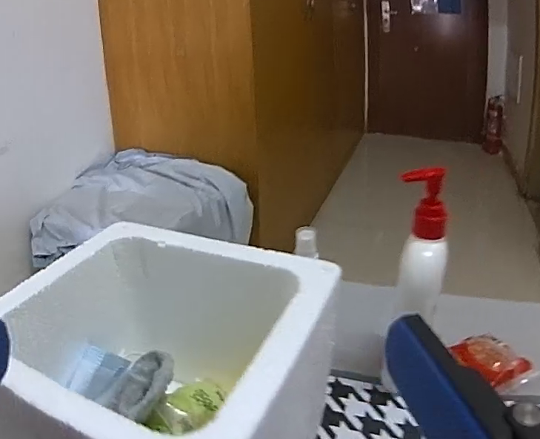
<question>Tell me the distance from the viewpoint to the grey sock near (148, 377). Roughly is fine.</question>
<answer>I'd say 304 mm.</answer>
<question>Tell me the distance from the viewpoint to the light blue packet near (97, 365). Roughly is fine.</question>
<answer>I'd say 298 mm.</answer>
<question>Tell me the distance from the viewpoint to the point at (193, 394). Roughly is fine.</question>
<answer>I'd say 332 mm.</answer>
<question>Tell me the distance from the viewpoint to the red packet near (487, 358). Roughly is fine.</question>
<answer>I'd say 384 mm.</answer>
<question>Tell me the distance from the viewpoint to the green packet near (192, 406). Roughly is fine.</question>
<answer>I'd say 322 mm.</answer>
